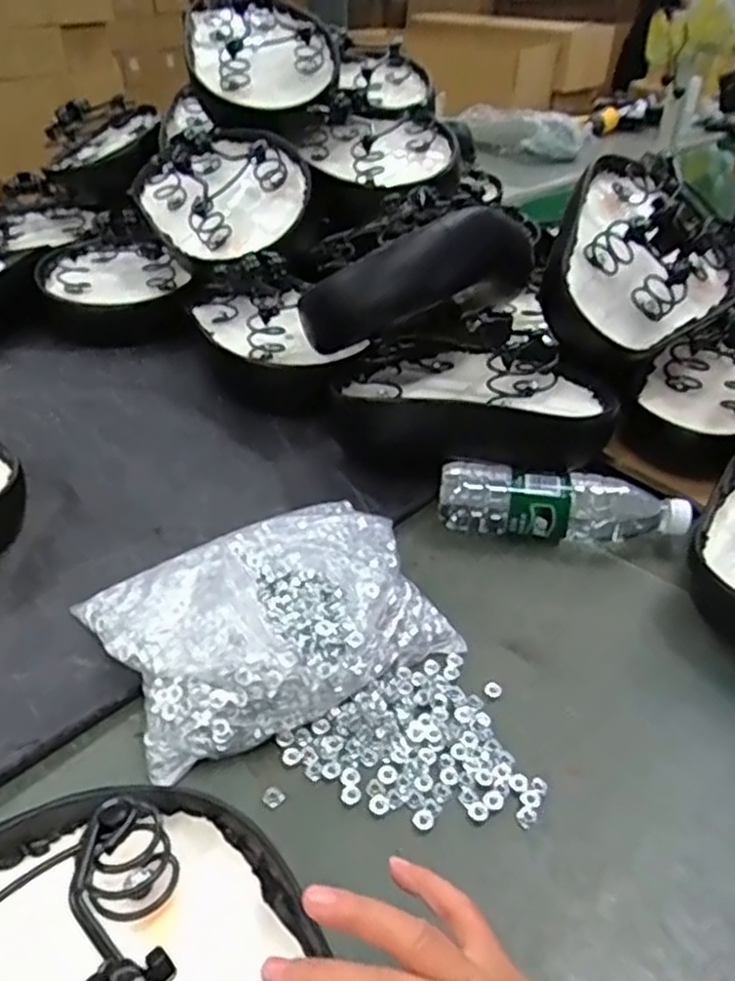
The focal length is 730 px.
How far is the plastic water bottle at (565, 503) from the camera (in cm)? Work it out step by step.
Edge pixels: (438, 494), (693, 520)
Physical size ≈ 24.2 cm
Size in the image = √((693 - 438)² + (520 - 494)²) = 256 px
Depth = focal length · physical size / size in the image = 730 · 24.2 / 256 = 69.0 cm
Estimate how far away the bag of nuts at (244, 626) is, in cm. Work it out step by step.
Edge pixels: (148, 775), (458, 633)
Physical size ≈ 26.7 cm
Size in the image = √((458 - 148)² + (775 - 633)²) = 341 px
Depth = focal length · physical size / size in the image = 730 · 26.7 / 341 = 57.2 cm
